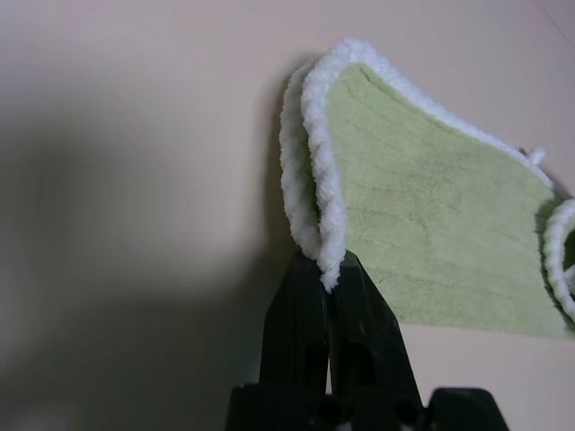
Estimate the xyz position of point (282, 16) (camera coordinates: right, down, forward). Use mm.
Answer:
(-2, -99, 174)

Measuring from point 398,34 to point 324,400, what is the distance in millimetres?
234

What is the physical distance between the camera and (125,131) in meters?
0.122

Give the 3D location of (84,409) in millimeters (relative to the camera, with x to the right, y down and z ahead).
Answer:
(-56, 53, 98)

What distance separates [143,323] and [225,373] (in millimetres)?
33

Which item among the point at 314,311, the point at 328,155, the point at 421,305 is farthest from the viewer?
the point at 421,305

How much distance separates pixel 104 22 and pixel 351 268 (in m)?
0.120

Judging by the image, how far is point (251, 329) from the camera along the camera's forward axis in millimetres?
130

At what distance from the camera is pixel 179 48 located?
139 millimetres

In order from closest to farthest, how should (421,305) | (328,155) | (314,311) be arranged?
(314,311) < (328,155) < (421,305)

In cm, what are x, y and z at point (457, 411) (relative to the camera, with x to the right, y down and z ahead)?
(2.8, 3.2, 5.8)

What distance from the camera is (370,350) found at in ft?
0.241

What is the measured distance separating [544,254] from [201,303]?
0.755ft

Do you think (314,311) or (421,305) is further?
(421,305)

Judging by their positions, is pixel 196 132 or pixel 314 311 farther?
pixel 196 132

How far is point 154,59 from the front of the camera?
0.436 ft

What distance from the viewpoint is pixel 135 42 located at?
12.9 centimetres

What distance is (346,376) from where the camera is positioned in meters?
0.080

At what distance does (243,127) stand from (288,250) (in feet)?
0.179

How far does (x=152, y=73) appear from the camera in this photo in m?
0.131

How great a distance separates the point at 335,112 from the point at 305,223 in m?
0.050

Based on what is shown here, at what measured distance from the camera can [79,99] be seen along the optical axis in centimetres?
11.5

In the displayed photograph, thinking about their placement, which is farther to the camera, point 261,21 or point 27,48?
point 261,21
